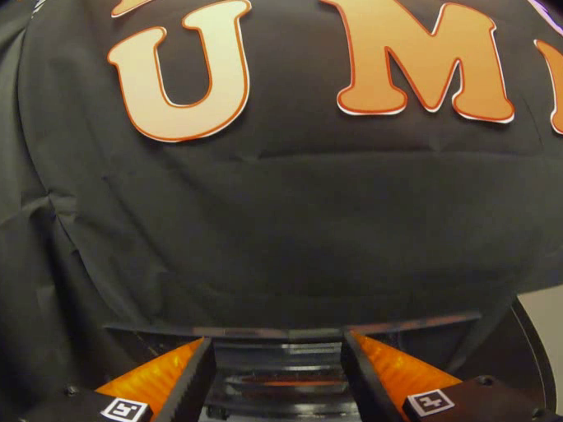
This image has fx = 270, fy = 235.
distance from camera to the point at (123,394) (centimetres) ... 6.5
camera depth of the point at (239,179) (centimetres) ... 48.9
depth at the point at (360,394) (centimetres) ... 8.9
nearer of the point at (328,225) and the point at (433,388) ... point at (433,388)
